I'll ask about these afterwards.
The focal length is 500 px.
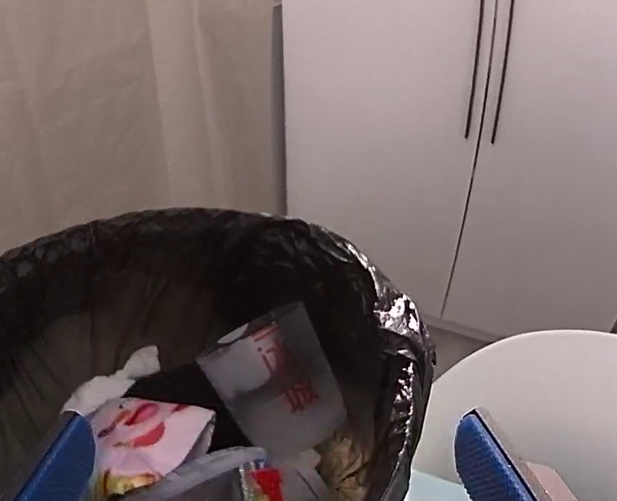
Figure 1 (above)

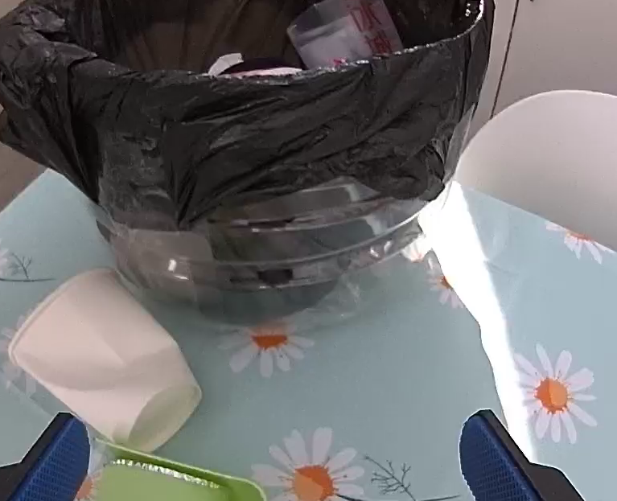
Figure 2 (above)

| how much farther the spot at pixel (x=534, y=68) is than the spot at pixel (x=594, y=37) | 148mm. |
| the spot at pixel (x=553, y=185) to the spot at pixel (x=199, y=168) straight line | 354mm. |
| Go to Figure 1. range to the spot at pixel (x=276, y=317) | 262mm. |
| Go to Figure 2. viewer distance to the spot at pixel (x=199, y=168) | 169mm. |
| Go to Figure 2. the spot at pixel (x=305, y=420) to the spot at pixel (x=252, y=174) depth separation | 96mm. |
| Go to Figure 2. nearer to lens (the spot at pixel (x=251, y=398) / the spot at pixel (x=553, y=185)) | The spot at pixel (x=251, y=398). |
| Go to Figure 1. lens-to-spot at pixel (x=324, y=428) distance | 258mm. |
